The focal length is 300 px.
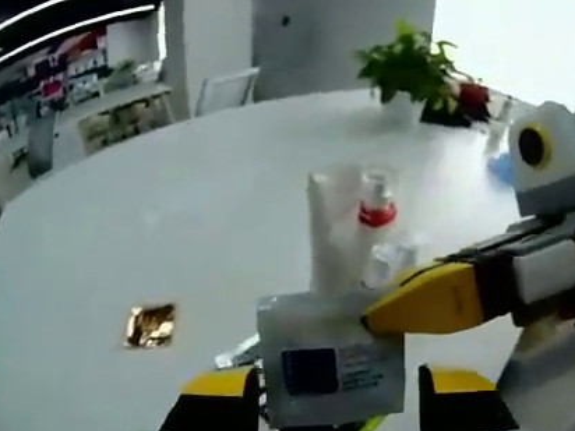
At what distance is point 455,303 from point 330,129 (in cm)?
85.2

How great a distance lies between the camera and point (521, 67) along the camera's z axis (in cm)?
140.0

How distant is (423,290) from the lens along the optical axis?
0.339 ft

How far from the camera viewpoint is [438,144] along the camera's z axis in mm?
811

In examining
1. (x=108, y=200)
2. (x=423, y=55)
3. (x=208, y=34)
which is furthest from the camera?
(x=208, y=34)

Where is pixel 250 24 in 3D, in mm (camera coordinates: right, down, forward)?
(-413, -1828, 2390)

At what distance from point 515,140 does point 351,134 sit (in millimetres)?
741

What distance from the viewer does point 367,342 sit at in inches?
4.53

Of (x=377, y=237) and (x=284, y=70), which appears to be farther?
(x=284, y=70)

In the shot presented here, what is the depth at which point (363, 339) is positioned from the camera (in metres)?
0.115

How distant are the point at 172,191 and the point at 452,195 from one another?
1.908ft

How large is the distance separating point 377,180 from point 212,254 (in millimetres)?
265

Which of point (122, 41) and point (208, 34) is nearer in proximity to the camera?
point (208, 34)

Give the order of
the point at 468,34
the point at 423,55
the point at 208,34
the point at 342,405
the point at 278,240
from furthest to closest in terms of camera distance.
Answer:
the point at 208,34 → the point at 468,34 → the point at 423,55 → the point at 278,240 → the point at 342,405

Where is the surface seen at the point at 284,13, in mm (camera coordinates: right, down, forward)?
(-117, -2166, 2626)

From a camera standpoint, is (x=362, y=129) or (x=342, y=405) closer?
(x=342, y=405)

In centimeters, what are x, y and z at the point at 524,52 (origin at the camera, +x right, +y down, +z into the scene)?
(157.3, -122.0, 132.9)

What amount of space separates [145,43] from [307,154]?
5.601 m

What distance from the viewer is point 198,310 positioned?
335 mm

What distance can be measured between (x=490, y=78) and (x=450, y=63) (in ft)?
4.455

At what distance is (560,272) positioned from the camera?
0.262 feet

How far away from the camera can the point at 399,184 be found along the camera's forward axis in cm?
58.1

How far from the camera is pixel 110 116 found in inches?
129.59
